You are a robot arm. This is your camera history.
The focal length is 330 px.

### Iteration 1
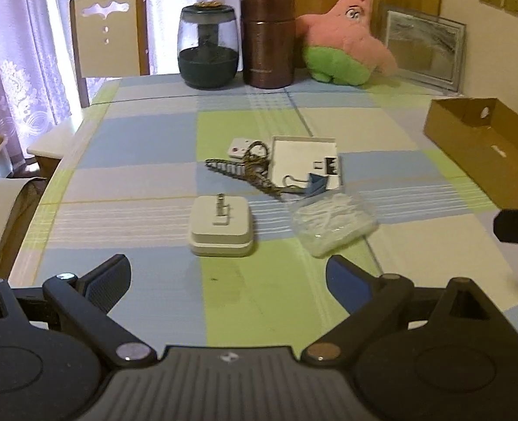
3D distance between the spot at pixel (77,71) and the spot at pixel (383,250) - 140.1 centimetres
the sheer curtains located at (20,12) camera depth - 100.9 centimetres
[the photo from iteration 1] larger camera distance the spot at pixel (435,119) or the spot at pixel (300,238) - The spot at pixel (435,119)
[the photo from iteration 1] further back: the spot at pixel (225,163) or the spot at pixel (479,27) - The spot at pixel (479,27)

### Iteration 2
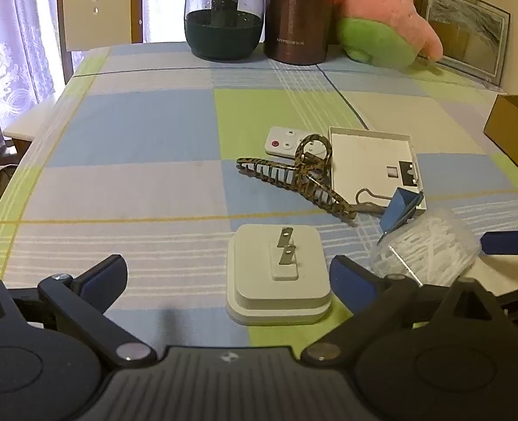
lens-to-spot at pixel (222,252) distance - 22.6 centimetres
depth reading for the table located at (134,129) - 31.6 centimetres

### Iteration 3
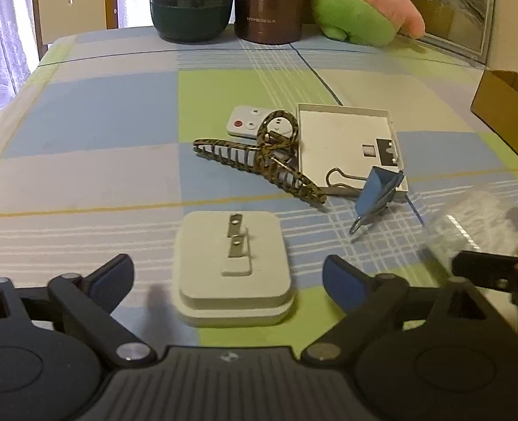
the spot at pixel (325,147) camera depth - 25.8 centimetres
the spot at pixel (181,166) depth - 24.5 centimetres

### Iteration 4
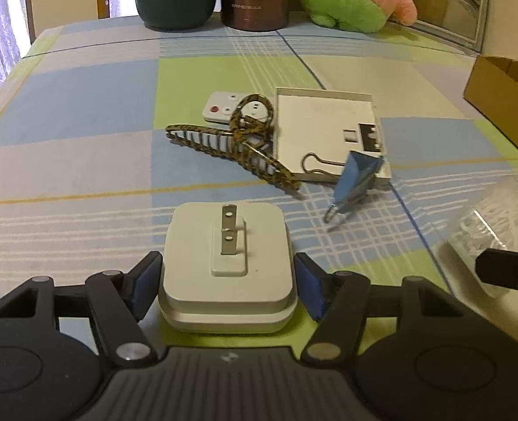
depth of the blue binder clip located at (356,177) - 19.3 centimetres

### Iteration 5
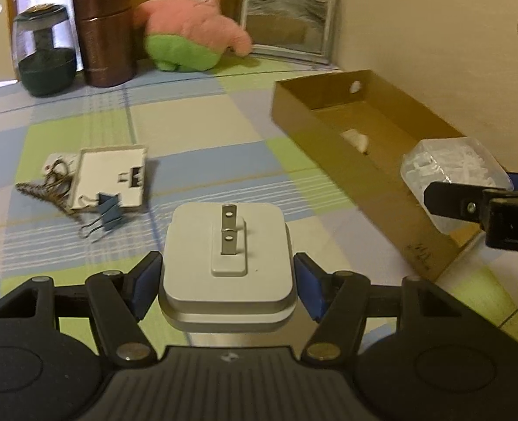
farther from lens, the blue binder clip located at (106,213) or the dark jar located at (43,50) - The dark jar
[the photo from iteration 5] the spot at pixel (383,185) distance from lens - 32.2 centimetres
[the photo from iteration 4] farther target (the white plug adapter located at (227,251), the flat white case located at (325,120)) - The flat white case

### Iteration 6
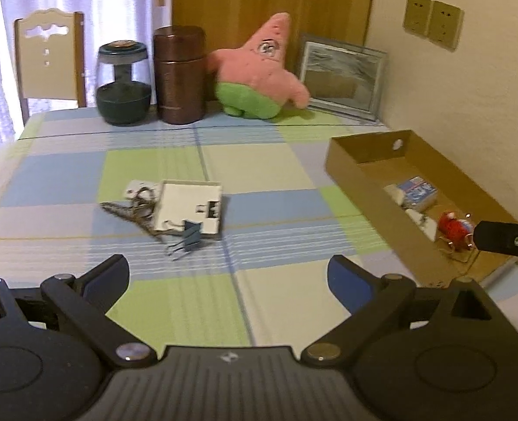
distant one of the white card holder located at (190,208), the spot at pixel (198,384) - The white card holder located at (190,208)
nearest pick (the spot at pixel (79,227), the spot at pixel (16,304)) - The spot at pixel (16,304)
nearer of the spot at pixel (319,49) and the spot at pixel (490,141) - The spot at pixel (490,141)
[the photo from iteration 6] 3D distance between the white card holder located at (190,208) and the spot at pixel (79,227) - 15.9 centimetres
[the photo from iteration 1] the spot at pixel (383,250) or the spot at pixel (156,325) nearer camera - The spot at pixel (156,325)
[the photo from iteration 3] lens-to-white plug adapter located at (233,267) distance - 15.8 centimetres
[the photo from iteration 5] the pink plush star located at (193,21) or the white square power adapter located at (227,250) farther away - The pink plush star
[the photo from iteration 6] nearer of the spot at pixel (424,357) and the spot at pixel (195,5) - The spot at pixel (424,357)
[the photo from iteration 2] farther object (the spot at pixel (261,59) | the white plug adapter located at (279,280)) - The spot at pixel (261,59)
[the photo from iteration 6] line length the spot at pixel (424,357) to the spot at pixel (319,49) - 76.1 centimetres
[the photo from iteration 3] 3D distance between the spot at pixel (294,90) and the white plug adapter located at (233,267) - 25.4 centimetres
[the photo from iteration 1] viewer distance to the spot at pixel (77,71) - 116.8 centimetres
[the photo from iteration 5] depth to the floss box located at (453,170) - 17.5 centimetres
